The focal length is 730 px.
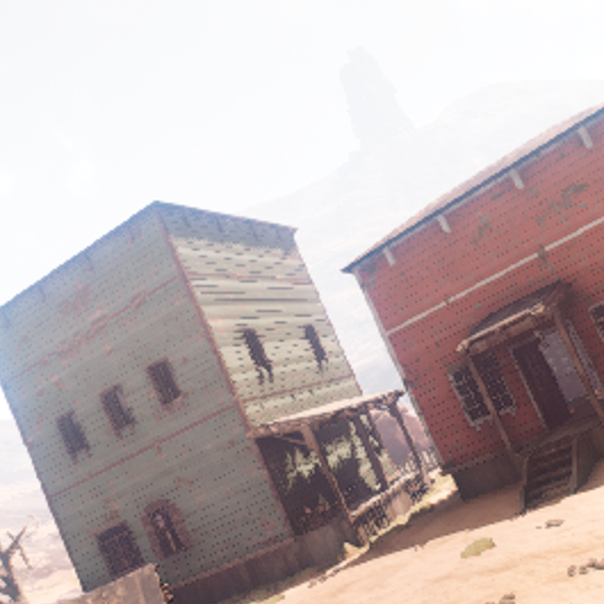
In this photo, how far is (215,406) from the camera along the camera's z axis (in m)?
20.7

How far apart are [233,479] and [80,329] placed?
6.80 m

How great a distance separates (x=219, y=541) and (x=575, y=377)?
13.2m

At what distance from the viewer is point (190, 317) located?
21045mm

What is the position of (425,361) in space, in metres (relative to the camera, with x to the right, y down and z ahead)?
(3.32, 1.65, 19.11)

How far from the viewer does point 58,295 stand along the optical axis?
23.3 m

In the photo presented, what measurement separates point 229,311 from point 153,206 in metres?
3.66

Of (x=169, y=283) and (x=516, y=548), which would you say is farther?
(x=169, y=283)

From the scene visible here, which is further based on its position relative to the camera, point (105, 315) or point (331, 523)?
point (105, 315)

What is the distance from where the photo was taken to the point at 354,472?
78.6ft

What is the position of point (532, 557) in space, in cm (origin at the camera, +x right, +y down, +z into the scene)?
(342, 381, 1025)

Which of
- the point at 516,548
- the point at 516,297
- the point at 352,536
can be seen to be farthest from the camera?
the point at 352,536

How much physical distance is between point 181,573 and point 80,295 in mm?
8903

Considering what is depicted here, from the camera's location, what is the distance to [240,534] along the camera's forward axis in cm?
2033

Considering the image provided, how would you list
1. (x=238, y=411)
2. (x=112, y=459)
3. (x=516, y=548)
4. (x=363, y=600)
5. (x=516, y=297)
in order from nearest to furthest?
1. (x=516, y=548)
2. (x=363, y=600)
3. (x=516, y=297)
4. (x=238, y=411)
5. (x=112, y=459)

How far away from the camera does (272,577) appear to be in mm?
19983

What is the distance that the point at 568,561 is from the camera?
924cm

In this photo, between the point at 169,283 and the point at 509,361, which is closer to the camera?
the point at 509,361

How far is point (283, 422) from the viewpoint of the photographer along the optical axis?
19.7 metres

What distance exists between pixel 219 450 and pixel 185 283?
481 centimetres

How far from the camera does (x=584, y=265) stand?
1649cm

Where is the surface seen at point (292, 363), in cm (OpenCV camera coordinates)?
(-23, 214, 2396)

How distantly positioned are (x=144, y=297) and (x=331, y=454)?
25.0ft
